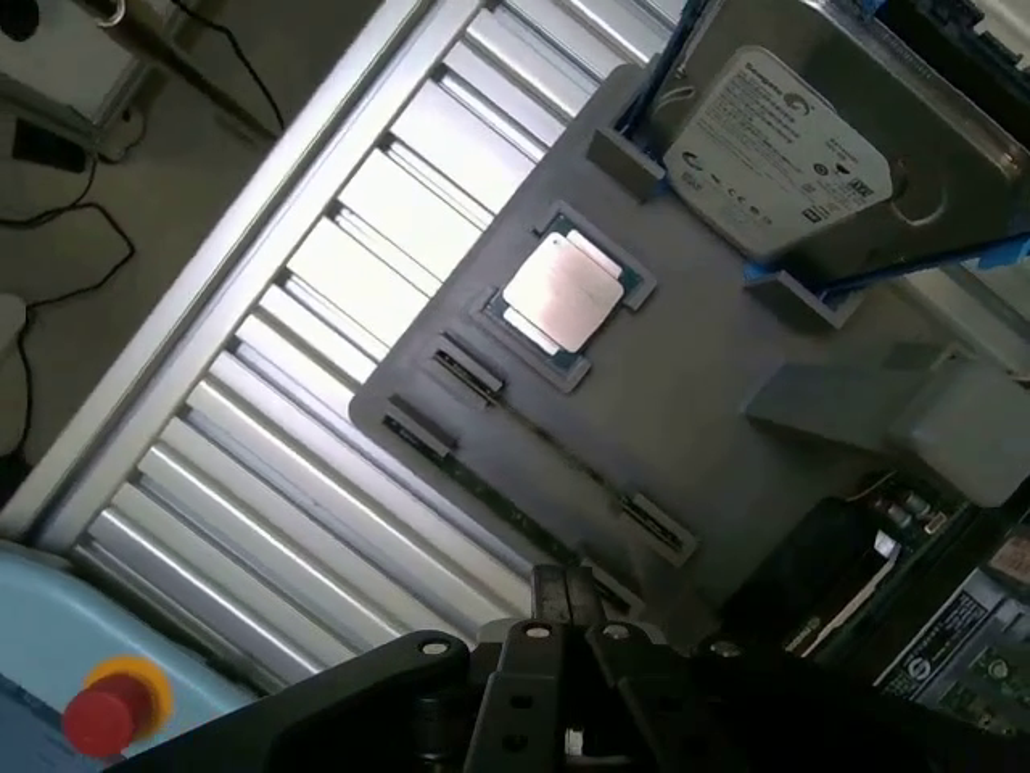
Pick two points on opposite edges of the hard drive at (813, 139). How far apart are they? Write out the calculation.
Actual size ≈ 9.6 cm
Edges: (692, 36), (942, 250)
Size in the image = √((942 − 692)² + (250 − 36)²) = 329 px
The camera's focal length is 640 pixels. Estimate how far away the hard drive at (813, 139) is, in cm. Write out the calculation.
Distance = focal length × actual size / size in the image = 640 × 9.6 / 329 = 18.7 cm
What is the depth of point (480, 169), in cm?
29.2
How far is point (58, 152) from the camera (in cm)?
110.9
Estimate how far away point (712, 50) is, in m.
0.179
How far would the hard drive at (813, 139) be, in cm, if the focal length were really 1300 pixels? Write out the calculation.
Distance = focal length × actual size / size in the image = 1300 × 9.6 / 329 = 37.9 cm
